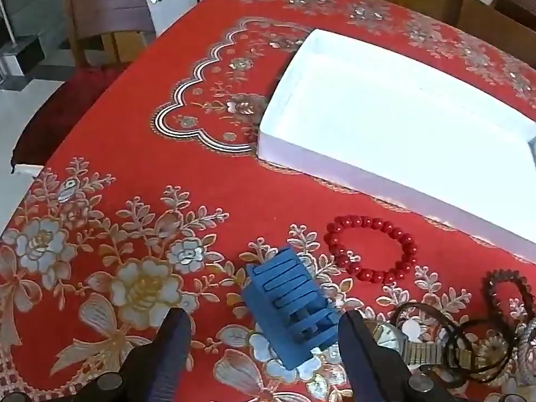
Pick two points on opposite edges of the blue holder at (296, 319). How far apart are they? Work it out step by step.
Physical size ≈ 5.4 cm
Edges: (264, 263), (316, 348)
Size in pixels = √((316 − 264)² + (348 − 263)²) = 100 px
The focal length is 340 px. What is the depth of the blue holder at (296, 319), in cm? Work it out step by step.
Depth = focal length × physical size / size in pixels = 340 × 5.4 / 100 = 18.4 cm
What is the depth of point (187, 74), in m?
0.338
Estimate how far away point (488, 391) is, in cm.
19.9
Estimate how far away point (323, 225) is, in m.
0.257
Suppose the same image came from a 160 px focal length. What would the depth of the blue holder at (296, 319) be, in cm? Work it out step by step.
Depth = focal length × physical size / size in pixels = 160 × 5.4 / 100 = 8.6 cm
